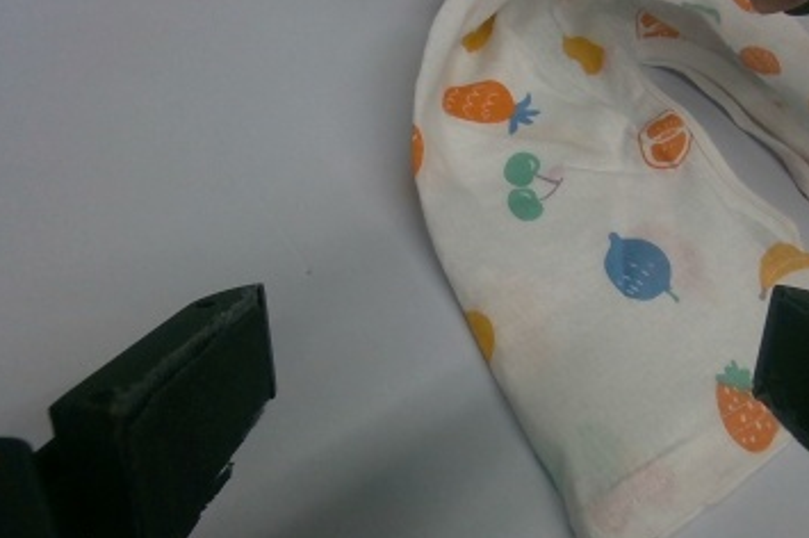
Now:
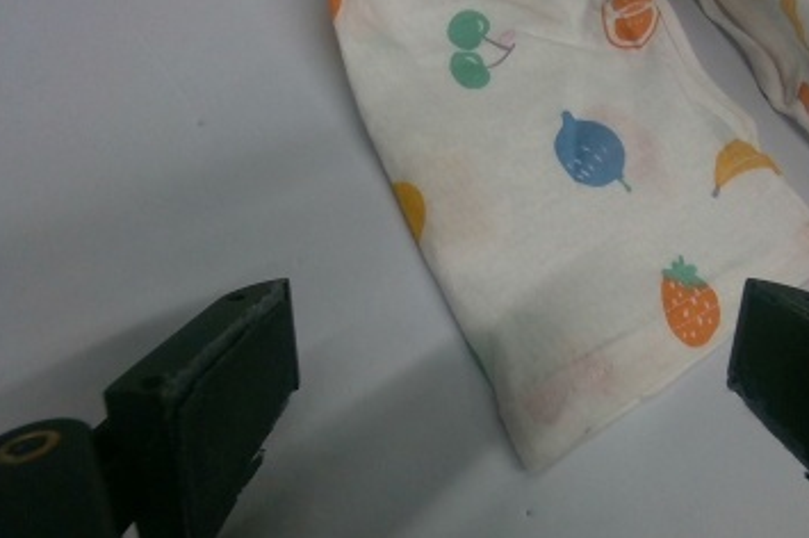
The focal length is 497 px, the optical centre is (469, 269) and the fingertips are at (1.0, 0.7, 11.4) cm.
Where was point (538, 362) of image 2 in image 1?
[602, 473]
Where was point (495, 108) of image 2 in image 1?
[549, 236]
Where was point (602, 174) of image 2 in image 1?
[650, 287]
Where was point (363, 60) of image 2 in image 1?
[438, 207]
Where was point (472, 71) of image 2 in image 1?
[527, 205]
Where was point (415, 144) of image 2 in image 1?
[483, 276]
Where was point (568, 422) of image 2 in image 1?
[635, 532]
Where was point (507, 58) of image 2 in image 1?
[556, 190]
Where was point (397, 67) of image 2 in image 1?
[464, 209]
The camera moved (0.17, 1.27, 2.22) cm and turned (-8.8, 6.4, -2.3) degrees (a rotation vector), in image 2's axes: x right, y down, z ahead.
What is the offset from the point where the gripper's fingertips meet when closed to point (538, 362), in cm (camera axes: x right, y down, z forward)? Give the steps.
Match in image 1: (602, 473)
Lens distortion: small
Without the rotation = (602, 473) rotated by (8.8, -6.4, 2.3) degrees = (533, 389)
Disparity in y = 389 − 362 = 27 px
Pixels from centre = 389 − 269 = 120 px
Depth = (focal length × move down − pixels from centre × move ahead) / disparity = (497 × 1.27 − 120 × 2.22) / 27 = (631.19 − 266.4) / 27 = 364.79 / 27 = 13.5 cm
Right of the camera = (x − centre x) × depth / focal length = (538 − 469) × 13.5 / 497 = 1.9 cm
Down from the camera = (y − centre y) × depth / focal length = (362 − 269) × 13.5 / 497 = 2.5 cm
Offset = (right, down, depth) − fingertips = (1.9, 2.5, 13.5) − (1.0, 0.7, 11.4) = (0.9, 1.8, 2.1) cm
Is that point where the fingertips would close? no
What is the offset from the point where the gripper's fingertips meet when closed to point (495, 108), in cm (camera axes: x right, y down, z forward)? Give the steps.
Match in image 1: (549, 236)
Lens distortion: small
Without the rotation = (549, 236) rotated by (8.8, -6.4, 2.3) degrees = (497, 161)
Disparity in y = 161 − 108 = 53 px
Pixels from centre = 161 − 269 = -108 px
Depth = (focal length × move down − pixels from centre × move ahead) / disparity = (497 × 1.27 − (-108) × 2.22) / 53 = (631.19 − (-239.76)) / 53 = 870.95 / 53 = 16.4 cm
Right of the camera = (x − centre x) × depth / focal length = (495 − 469) × 16.4 / 497 = 0.9 cm
Down from the camera = (y − centre y) × depth / focal length = (108 − 269) × 16.4 / 497 = -5.3 cm
Offset = (right, down, depth) − fingertips = (0.9, -5.3, 16.4) − (1.0, 0.7, 11.4) = (-0.1, -6.0, 5.0) cm
Is that point where the fingertips would close? no
